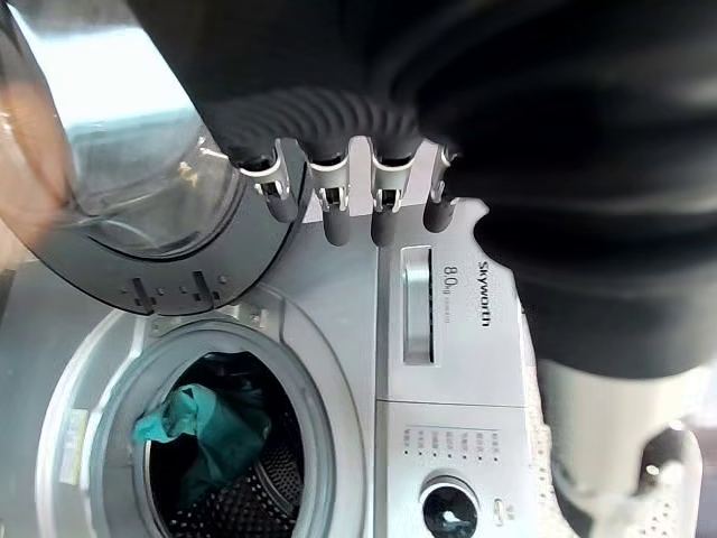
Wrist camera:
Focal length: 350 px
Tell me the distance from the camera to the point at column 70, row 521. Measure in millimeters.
417
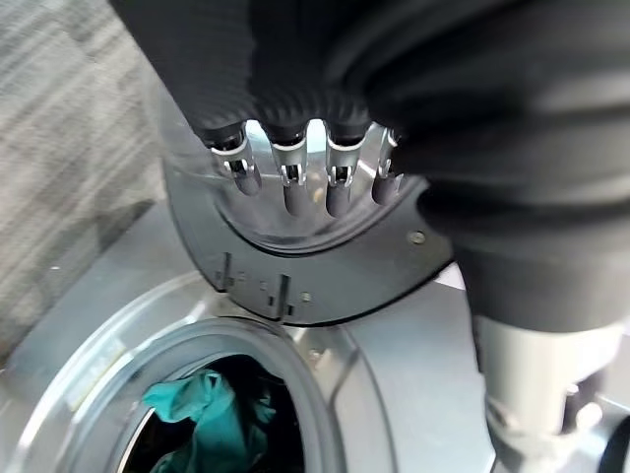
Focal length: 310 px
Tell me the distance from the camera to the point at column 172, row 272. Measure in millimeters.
405
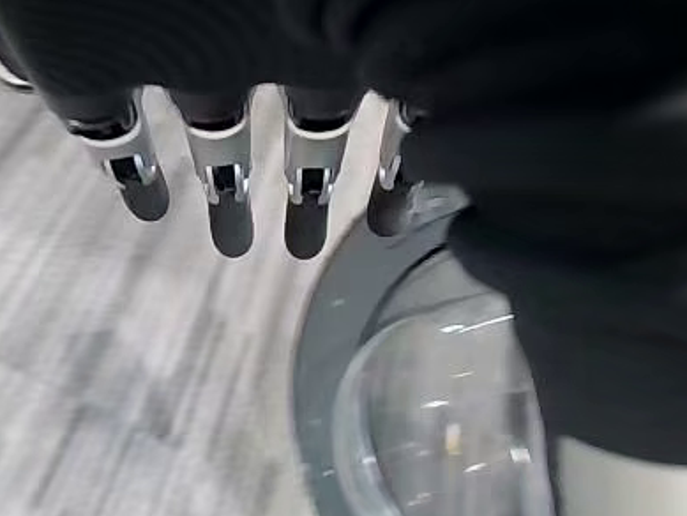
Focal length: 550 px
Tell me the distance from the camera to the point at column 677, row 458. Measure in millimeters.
64
